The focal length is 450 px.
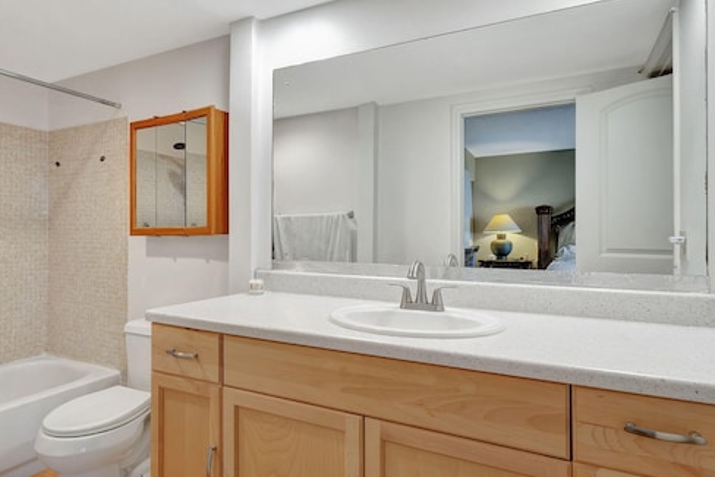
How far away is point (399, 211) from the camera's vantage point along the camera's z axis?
1.77 meters

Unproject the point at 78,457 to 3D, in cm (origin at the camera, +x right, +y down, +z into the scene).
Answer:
(-109, 85, 169)

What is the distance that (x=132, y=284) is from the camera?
2474mm

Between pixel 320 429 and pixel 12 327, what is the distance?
244 cm

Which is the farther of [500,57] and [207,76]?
[207,76]

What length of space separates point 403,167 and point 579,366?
3.24ft

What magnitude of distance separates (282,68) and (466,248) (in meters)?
1.13

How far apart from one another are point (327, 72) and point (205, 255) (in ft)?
3.59

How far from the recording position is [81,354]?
268 cm

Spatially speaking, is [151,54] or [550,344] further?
[151,54]

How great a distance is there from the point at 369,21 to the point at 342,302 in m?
1.13

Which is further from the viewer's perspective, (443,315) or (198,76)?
(198,76)

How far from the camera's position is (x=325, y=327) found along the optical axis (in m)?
1.31

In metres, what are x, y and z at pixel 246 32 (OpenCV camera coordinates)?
(-0.51, -0.94, 2.01)

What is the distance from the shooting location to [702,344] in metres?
1.18

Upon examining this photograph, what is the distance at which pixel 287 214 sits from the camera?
200cm

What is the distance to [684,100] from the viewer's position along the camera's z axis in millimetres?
1417

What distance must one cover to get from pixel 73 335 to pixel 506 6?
2914mm

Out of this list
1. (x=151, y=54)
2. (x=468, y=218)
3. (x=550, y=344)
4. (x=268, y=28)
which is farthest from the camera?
(x=151, y=54)

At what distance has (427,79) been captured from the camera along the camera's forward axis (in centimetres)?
173

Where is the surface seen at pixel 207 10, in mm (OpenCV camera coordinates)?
(-662, -1002, 1906)

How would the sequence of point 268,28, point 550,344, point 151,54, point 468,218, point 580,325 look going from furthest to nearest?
point 151,54, point 268,28, point 468,218, point 580,325, point 550,344

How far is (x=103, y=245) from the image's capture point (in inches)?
102
